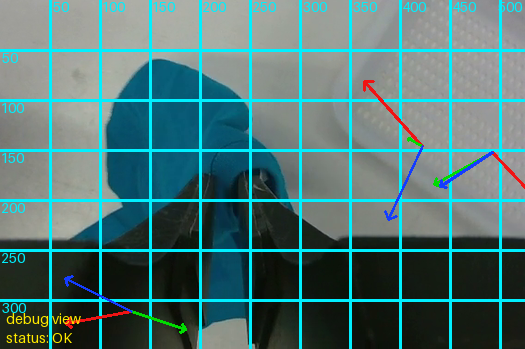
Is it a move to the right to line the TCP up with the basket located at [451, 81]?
Yep.
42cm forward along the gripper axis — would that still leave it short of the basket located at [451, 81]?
Nope.
